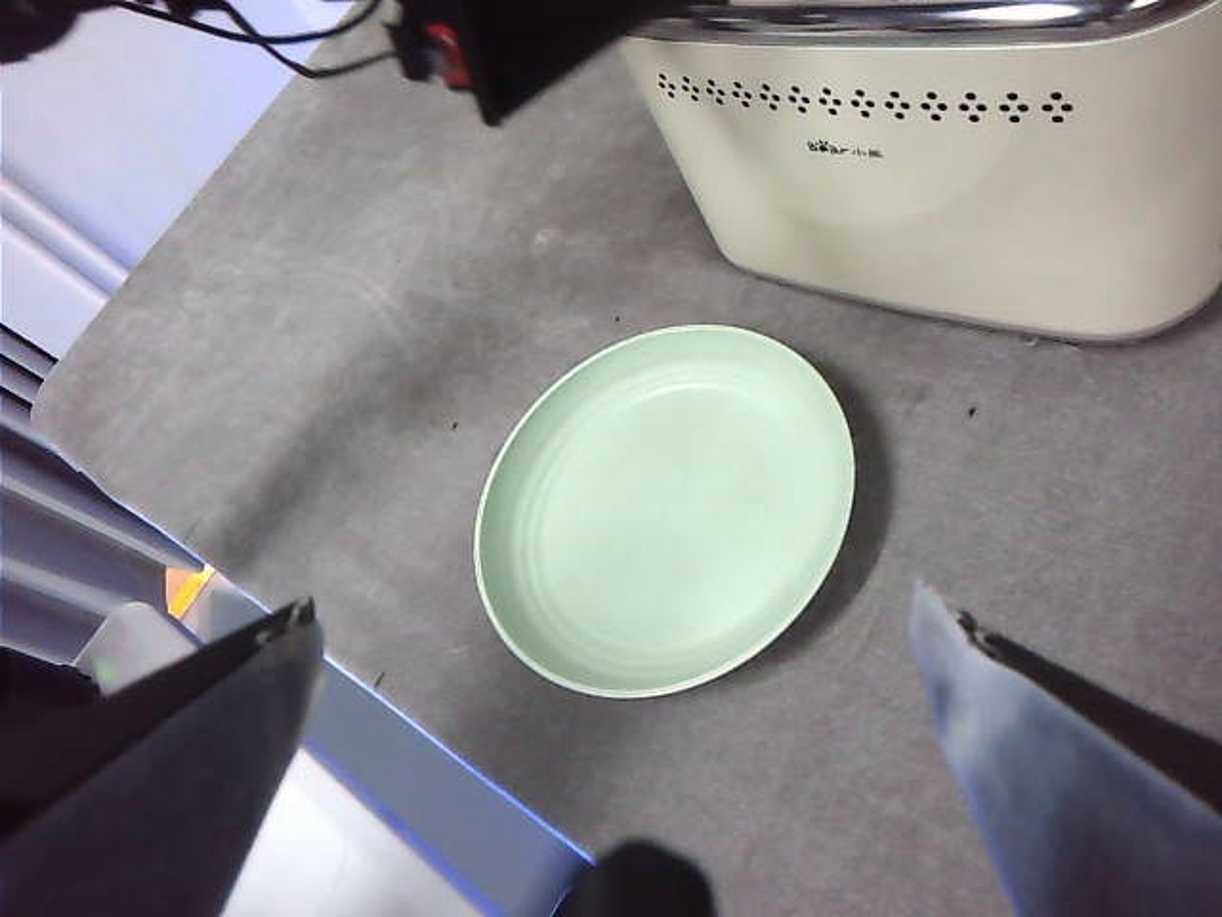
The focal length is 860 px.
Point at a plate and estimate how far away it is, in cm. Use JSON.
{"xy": [669, 497], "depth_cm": 43.1}
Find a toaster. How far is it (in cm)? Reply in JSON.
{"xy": [986, 163], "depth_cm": 30.9}
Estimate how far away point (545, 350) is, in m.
0.535
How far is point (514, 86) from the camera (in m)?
0.309
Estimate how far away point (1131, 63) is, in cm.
25.5
